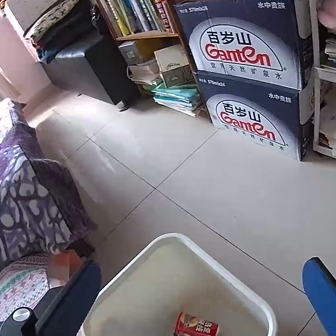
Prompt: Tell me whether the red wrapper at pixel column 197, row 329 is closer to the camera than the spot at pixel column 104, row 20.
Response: Yes

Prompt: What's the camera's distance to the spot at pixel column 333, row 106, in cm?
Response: 59.0 cm

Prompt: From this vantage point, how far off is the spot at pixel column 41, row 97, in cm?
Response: 216.4 cm

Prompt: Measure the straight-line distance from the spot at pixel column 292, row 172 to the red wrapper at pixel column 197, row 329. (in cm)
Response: 48.7 cm

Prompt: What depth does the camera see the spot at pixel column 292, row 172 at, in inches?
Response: 25.9 in

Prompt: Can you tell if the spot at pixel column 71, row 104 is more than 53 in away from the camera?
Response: Yes

